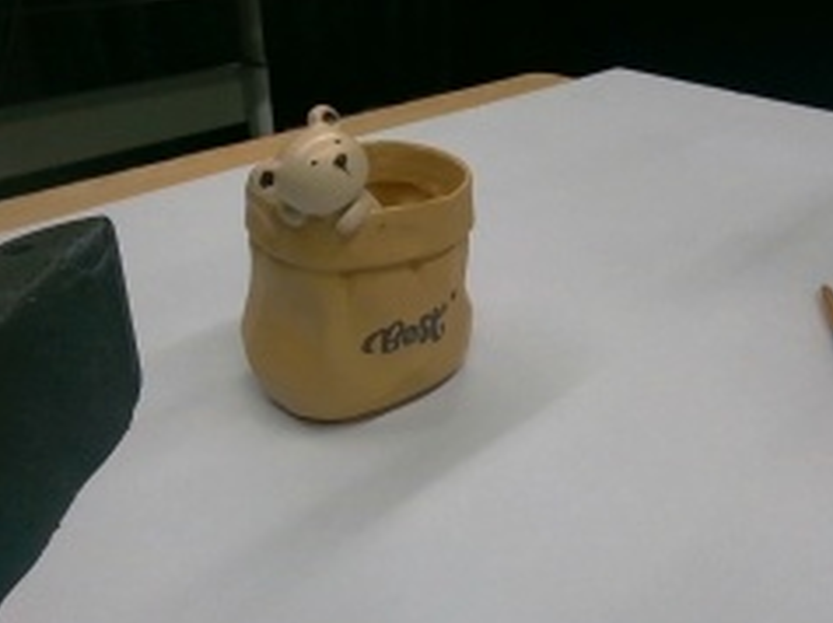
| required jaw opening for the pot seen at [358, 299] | 73 mm |
